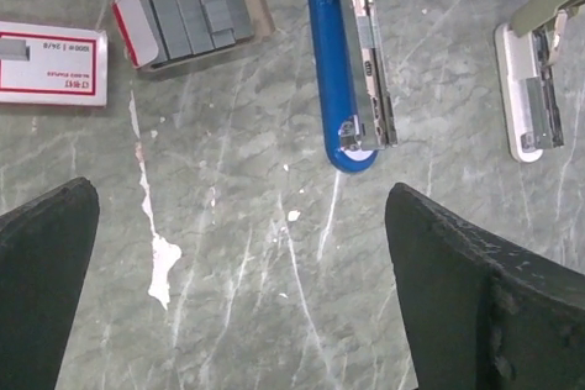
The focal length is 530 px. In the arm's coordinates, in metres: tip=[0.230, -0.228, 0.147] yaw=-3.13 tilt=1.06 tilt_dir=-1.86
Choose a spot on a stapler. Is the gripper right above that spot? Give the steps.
Stapler: at (528, 36)
Spot straight below the gripper: (119, 186)
Offset right in the image ≈ 0.278 m
Offset up in the image ≈ 0.109 m
Image right, in the arm's axes = (cos(yaw), sin(yaw)) = (cos(-3.13), sin(-3.13)) = (-1.000, -0.012)
Image up, in the arm's axes = (-sin(yaw), cos(yaw)) = (0.012, -1.000)
Move = offset right * image right + offset up * image up = 0.278 * (-1.000, -0.012) + 0.109 * (0.012, -1.000) = (-0.277, -0.112) m
New position = tip + move = (0.230, -0.228) + (-0.277, -0.112) = (-0.047, -0.340) m
Distance to move = sqrt((-0.277)^2 + (-0.112)^2) = 0.299 m
Lined up (within 0.02 m)? 0.299 >= 0.02, so no
